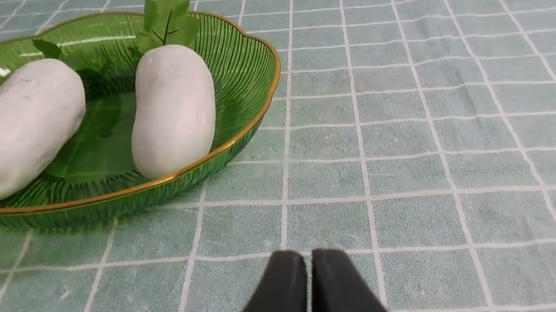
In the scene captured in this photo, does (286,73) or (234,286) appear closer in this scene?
(234,286)

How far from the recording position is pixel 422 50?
49.6cm

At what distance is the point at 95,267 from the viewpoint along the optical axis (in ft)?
1.08

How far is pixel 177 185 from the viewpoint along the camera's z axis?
33.8 cm

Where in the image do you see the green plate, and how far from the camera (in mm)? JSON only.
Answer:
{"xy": [247, 86], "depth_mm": 436}

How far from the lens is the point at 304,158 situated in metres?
0.39

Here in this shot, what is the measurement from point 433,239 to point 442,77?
0.17 metres

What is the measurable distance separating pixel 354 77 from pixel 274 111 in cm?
7.4

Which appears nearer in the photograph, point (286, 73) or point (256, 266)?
point (256, 266)

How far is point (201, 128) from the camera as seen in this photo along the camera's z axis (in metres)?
0.36

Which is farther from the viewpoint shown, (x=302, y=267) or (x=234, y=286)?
(x=234, y=286)

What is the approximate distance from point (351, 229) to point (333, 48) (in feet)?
0.73

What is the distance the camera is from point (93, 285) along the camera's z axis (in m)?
0.32

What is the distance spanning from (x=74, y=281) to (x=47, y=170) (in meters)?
0.11

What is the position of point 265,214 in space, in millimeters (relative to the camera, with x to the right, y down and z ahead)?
(-7, 33, 349)

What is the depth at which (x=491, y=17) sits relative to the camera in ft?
1.75

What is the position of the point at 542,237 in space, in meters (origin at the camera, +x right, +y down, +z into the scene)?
(0.136, 0.042, 0.316)

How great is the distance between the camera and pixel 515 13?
535 mm
